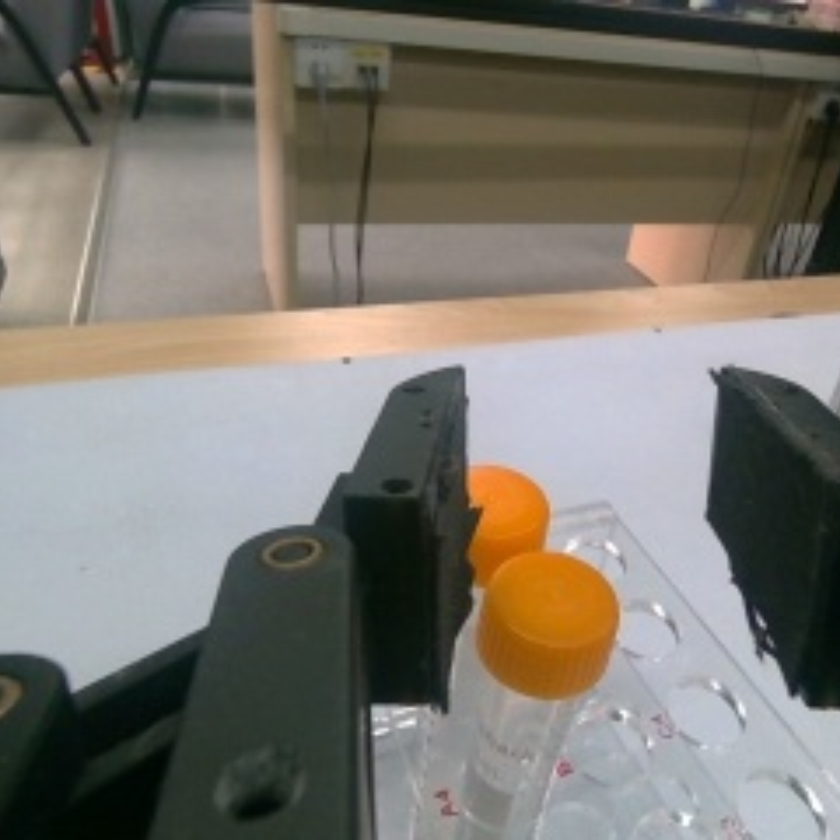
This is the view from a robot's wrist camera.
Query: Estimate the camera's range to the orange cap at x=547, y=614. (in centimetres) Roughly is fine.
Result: 11 centimetres
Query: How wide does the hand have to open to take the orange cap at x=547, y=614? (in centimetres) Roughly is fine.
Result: 2 centimetres
